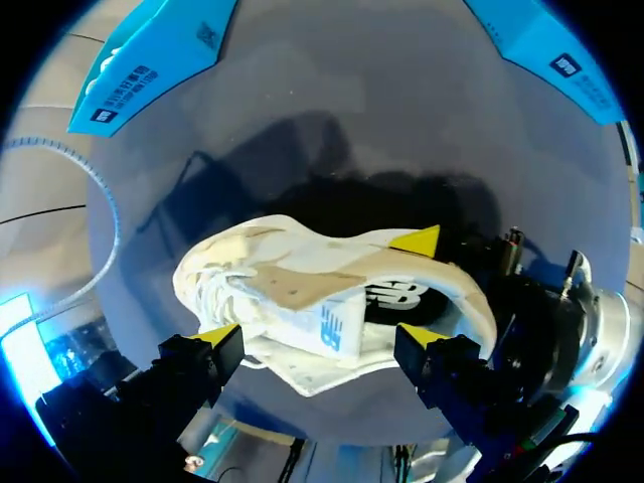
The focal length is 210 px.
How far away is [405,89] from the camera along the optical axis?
6.43 inches

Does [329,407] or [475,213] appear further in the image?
[329,407]

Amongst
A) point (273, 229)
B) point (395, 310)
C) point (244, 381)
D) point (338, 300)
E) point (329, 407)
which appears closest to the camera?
point (338, 300)

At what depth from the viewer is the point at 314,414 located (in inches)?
10.22

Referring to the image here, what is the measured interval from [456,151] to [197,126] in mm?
307

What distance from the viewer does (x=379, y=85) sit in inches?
6.60

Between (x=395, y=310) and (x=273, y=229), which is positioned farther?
(x=273, y=229)

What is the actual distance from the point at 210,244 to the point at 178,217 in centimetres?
11.7

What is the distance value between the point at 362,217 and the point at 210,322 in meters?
0.164

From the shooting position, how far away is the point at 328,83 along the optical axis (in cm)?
17.7

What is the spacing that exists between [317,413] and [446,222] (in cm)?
32.0

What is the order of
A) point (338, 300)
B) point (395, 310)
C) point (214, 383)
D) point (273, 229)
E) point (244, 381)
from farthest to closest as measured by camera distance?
point (244, 381), point (273, 229), point (395, 310), point (338, 300), point (214, 383)

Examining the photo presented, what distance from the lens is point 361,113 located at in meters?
0.178

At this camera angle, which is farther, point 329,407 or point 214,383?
point 329,407

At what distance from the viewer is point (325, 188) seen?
199 millimetres

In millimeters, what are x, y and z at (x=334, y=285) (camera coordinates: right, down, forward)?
(7, 20, 109)

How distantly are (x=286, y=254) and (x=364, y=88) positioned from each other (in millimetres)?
184

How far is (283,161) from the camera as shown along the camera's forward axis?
202mm

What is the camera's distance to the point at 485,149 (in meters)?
0.157

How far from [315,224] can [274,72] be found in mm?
190

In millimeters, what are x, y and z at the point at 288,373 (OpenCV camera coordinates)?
(-20, 80, 115)

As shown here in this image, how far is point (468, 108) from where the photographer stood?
15.1cm

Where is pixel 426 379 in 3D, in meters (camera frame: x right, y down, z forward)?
(0.041, 0.052, 0.063)
